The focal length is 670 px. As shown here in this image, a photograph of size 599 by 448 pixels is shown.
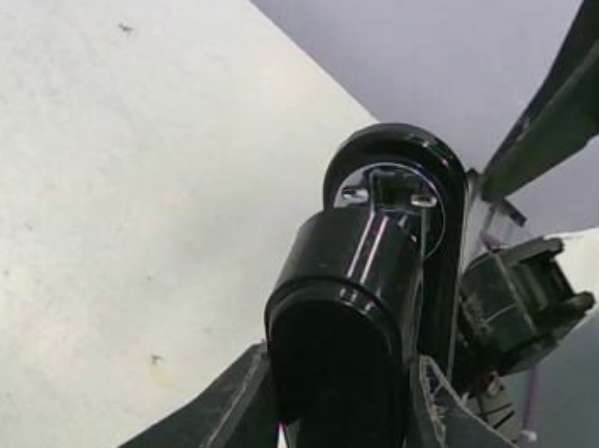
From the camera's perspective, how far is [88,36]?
572mm

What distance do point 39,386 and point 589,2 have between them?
333 millimetres

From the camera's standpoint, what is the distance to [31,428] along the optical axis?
362mm

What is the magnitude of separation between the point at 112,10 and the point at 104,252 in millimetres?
255

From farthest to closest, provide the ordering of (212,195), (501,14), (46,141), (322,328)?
(501,14) → (212,195) → (46,141) → (322,328)

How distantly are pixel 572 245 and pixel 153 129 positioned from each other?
1.095ft

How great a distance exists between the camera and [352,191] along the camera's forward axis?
0.160m

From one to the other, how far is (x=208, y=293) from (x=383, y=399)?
36.8 centimetres

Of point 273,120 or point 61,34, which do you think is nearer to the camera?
point 61,34

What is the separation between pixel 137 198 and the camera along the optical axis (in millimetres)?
499

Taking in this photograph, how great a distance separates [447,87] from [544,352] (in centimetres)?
37.5

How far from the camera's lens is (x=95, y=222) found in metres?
0.466

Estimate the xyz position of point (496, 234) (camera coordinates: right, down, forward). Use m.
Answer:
(0.223, 0.011, 0.739)

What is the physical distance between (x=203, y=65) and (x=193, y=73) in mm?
20

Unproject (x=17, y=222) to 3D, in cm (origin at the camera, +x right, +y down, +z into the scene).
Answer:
(-17.5, 0.0, 43.5)

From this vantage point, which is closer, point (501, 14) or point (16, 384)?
point (16, 384)

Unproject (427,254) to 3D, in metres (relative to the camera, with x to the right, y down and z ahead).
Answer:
(0.031, 0.007, 0.160)

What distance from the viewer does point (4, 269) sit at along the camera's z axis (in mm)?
411

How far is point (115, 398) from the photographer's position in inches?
15.63

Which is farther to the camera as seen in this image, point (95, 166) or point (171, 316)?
point (95, 166)

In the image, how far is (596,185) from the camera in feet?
2.413

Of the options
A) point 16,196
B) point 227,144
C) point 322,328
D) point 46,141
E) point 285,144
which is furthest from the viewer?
point 285,144

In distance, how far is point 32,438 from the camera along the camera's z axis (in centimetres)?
35.9
